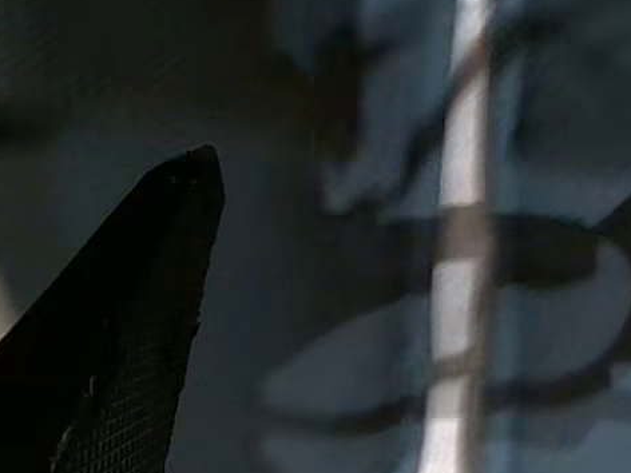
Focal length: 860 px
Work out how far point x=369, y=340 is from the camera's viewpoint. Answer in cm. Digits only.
16.7
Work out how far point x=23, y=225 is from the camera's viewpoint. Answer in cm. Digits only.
16.5
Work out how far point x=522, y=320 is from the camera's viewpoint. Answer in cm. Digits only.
16.5
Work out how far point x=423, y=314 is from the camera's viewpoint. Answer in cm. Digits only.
16.6
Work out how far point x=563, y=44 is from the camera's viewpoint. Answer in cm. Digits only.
13.8
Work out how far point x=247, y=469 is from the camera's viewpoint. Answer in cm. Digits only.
17.9
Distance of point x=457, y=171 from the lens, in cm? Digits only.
15.4
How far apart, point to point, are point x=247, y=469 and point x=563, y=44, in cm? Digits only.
10.4
